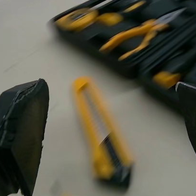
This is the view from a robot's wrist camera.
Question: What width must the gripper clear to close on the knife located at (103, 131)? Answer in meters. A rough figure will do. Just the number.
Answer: 0.04

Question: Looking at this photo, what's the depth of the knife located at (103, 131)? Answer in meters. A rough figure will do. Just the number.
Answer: 0.20

